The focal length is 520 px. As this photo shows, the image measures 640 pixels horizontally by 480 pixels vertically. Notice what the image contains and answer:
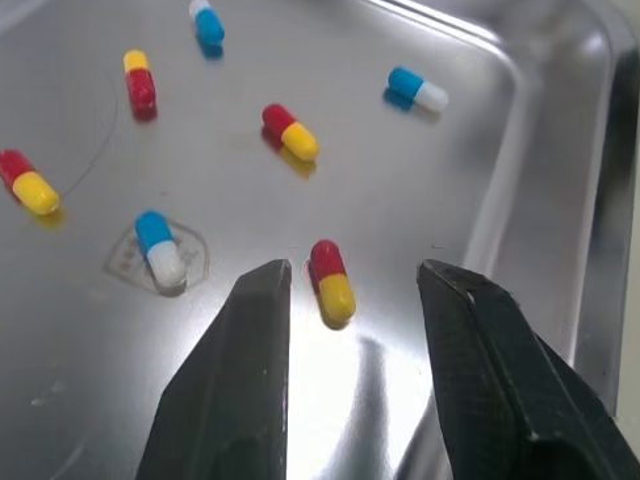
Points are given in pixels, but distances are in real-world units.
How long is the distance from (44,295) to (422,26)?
153mm

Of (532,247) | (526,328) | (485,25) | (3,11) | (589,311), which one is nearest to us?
(526,328)

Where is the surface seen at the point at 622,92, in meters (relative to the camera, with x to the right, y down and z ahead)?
(0.087, -0.042, 0.148)

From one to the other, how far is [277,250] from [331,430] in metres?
0.045

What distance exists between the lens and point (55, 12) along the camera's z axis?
0.531ft

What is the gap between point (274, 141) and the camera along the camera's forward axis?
149mm

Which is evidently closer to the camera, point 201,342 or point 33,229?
point 201,342

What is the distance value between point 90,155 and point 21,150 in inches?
0.69

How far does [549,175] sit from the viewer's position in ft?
0.472

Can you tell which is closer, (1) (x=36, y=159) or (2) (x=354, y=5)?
(1) (x=36, y=159)

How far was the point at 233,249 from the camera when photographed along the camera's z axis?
12.9 centimetres

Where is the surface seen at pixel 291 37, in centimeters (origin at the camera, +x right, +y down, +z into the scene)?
(-1.0, -6.9, 17.4)

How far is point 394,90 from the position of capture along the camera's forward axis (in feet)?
0.552

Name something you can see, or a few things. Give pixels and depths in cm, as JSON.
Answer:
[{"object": "red-yellow capsule", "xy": [333, 282], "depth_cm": 12.1}]

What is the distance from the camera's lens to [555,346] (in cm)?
10.6

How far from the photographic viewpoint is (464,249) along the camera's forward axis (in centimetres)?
14.0

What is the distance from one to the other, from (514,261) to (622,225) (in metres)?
0.026

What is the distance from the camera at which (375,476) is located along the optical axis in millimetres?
107
